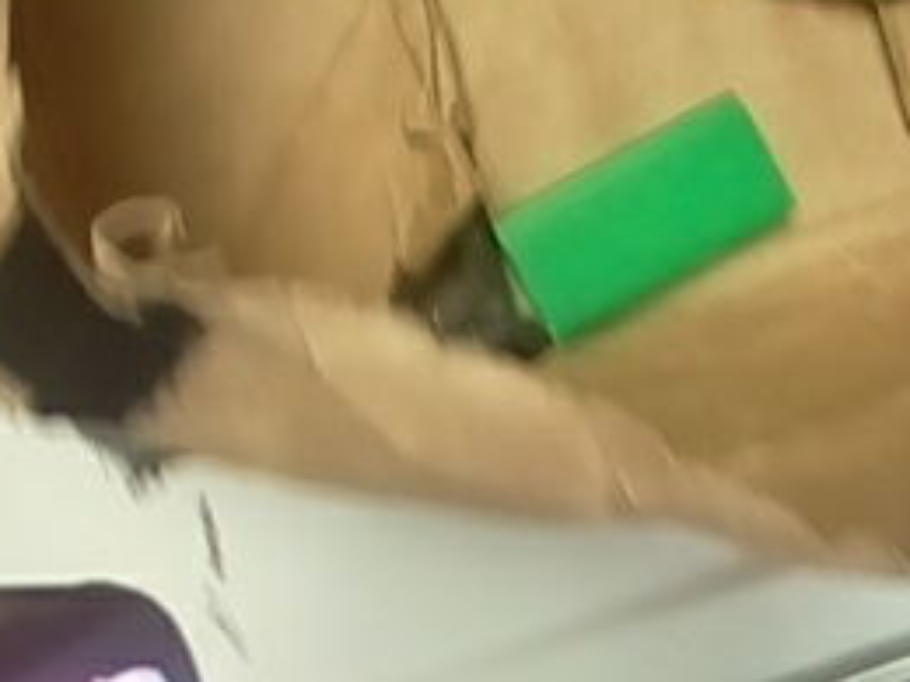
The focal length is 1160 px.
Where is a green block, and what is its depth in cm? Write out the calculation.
Location: (635, 222)
Edges: (521, 285), (768, 153)
Size in the image = sqrt((768 - 521)**2 + (285 - 153)**2) = 280 px
Real size ~ 6.1 cm
Depth = focal length * real size / size in the image = 1160 * 6.1 / 280 = 25.3 cm
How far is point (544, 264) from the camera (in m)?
0.249
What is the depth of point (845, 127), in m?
0.267
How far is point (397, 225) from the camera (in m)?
0.254
